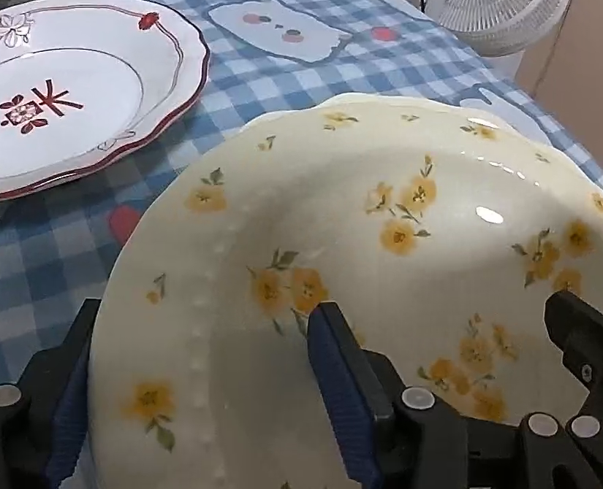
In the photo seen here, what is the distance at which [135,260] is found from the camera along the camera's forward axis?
108 mm

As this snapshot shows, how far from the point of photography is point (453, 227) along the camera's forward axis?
153 millimetres

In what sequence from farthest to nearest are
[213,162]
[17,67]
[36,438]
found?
[17,67] → [213,162] → [36,438]

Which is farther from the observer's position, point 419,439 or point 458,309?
point 458,309

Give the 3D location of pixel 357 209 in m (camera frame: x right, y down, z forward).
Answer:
(0.018, -0.011, 0.146)

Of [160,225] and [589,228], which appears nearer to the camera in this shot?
[160,225]

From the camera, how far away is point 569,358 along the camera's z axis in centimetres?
11.4

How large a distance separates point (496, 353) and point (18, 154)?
0.692ft

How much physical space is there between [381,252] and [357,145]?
0.035 m

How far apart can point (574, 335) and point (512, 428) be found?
55 mm

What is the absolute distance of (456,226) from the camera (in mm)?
154

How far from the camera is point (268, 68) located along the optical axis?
247mm

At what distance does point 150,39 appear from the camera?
0.696ft

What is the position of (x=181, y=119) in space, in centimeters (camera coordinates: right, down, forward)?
(-5.8, -6.1, 20.7)

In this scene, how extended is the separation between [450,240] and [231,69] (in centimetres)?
16.0

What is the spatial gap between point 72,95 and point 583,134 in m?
1.234

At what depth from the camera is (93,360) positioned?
90mm

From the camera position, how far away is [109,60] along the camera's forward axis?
0.220 meters

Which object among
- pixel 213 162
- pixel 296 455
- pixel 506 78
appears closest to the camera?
pixel 296 455

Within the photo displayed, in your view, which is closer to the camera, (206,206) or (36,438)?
(36,438)

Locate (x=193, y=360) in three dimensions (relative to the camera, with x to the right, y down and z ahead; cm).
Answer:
(-2.3, 2.6, 9.5)

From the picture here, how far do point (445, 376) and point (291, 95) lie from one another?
164 mm

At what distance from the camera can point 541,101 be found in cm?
109.5
